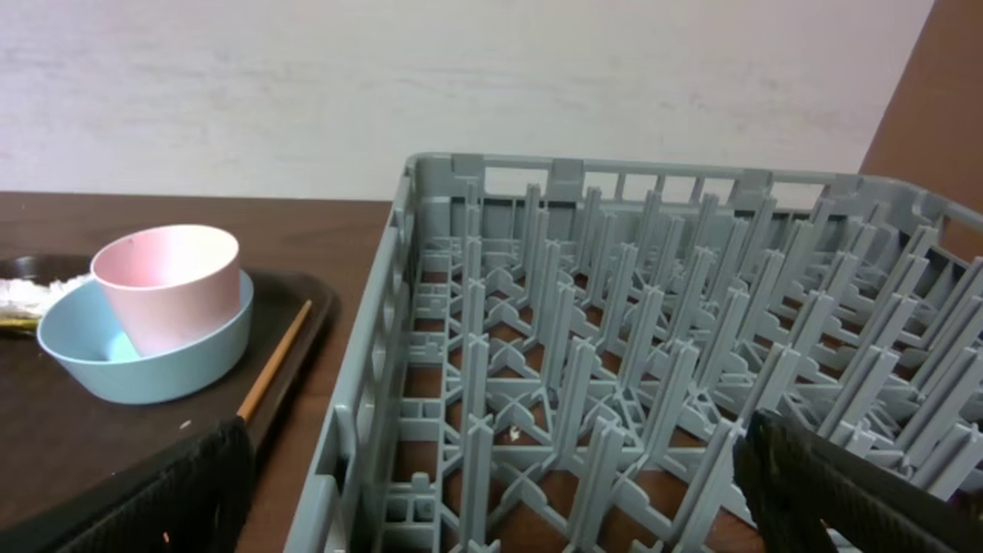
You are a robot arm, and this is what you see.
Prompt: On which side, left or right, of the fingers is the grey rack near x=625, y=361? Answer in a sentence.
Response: I'm going with right.

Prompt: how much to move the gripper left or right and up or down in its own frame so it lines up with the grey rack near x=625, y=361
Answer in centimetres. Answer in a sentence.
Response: Go 8.8 cm right and 11.4 cm down.

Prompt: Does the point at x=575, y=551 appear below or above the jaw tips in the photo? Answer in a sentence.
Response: In the photo, the point at x=575, y=551 is below the jaw tips.

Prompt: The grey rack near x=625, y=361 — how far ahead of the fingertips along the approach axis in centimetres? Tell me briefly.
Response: Around 19.8 cm forward.

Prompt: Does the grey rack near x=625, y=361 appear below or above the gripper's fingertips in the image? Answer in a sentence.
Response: In the image, the grey rack near x=625, y=361 is above the gripper's fingertips.

